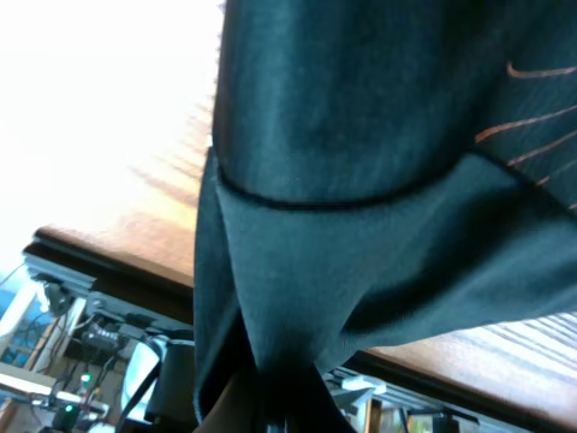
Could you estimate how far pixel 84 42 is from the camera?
0.131m

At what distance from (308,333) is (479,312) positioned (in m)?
0.165

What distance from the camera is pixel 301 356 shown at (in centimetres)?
8.0

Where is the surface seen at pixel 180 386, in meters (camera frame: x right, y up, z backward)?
(-0.077, -0.122, -0.277)

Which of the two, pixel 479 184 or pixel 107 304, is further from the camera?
pixel 107 304

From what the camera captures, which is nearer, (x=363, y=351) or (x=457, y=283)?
(x=457, y=283)

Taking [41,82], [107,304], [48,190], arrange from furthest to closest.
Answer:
1. [107,304]
2. [48,190]
3. [41,82]

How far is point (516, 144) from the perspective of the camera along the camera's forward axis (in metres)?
0.137

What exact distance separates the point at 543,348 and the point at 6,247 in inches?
15.66

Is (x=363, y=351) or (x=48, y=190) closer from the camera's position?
(x=48, y=190)

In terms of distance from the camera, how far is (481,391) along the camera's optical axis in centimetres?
34.9

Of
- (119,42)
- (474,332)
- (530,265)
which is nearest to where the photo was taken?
(119,42)

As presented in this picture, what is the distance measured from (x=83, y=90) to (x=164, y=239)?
10.9cm

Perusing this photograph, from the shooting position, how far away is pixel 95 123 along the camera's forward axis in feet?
0.538

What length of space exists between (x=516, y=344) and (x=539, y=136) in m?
0.178

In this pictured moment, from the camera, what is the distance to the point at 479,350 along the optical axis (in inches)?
10.87

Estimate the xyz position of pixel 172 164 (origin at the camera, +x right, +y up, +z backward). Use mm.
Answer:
(-53, 24, -176)

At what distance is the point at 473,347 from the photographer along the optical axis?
0.894 ft

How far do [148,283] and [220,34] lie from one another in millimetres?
214

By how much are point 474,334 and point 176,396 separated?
20.7cm

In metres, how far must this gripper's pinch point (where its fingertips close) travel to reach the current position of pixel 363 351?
0.253

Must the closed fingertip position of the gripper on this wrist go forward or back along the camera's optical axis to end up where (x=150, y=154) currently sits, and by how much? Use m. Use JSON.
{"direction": "forward", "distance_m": 0.078}

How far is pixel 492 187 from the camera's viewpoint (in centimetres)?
15.2

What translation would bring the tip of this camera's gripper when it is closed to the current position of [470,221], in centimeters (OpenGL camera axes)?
(7.9, 3.2, -7.0)

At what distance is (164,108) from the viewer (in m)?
0.149

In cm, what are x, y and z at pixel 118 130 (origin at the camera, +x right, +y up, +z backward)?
(-7.3, 3.7, -16.5)

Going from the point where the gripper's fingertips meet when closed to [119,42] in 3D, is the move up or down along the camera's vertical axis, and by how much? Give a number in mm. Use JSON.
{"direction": "up", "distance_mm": 92}
